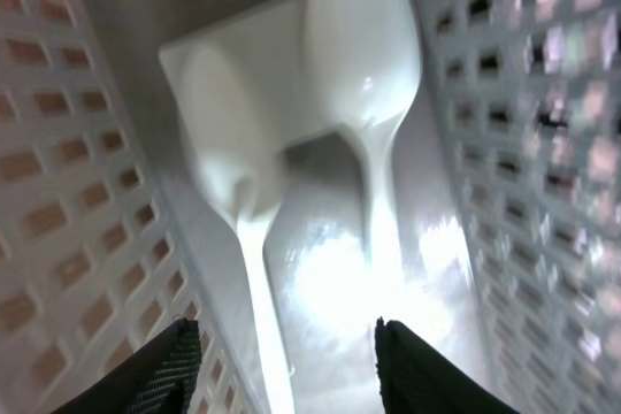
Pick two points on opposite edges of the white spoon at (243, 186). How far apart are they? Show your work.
Real size ≈ 14.2 cm
Opposite edges: (210, 44), (290, 383)
Size in the image = √((290 − 210)² + (383 − 44)²) = 348 px
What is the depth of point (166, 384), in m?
0.074
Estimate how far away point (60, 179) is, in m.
0.095
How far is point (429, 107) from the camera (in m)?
0.129
